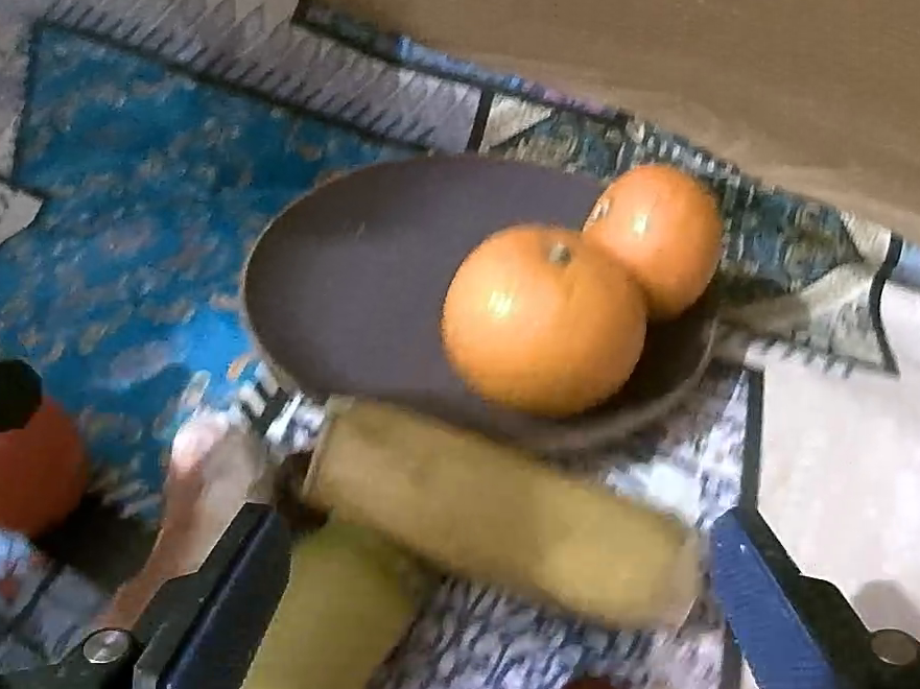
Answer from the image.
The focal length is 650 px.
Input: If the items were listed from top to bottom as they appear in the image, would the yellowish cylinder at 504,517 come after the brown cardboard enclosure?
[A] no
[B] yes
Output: B
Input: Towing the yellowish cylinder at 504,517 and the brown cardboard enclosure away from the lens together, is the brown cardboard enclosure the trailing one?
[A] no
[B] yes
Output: A
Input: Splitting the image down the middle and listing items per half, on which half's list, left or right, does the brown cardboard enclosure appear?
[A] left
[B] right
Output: B
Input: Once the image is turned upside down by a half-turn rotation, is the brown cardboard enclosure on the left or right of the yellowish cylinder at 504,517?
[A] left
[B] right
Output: A
